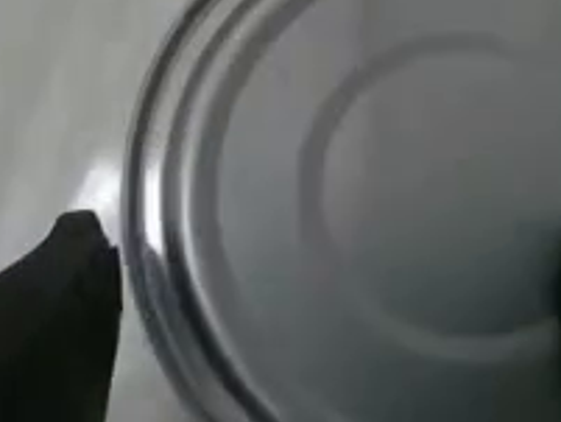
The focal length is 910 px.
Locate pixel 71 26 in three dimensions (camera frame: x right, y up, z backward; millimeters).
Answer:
(-36, 31, -151)

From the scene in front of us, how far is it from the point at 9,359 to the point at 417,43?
0.065 metres

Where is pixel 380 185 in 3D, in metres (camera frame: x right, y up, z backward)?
(0.012, 0.003, -0.112)

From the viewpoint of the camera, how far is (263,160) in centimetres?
11.2

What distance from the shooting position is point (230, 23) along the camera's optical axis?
113mm

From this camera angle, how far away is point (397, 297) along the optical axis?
4.38 inches

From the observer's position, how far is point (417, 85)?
113 millimetres

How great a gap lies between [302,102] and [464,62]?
0.021 m

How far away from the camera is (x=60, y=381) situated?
0.083 m

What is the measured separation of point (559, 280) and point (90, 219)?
5.6 centimetres

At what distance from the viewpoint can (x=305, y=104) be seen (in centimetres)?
11.3

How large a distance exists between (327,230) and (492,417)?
2.9 centimetres

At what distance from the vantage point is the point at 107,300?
0.317 feet

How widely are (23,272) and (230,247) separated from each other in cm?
3.0

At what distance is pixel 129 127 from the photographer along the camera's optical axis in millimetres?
148

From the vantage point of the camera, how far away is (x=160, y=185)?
11.3 centimetres

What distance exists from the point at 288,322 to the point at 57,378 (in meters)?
0.035

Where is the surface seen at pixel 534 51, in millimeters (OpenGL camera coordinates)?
(32, 20, -113)
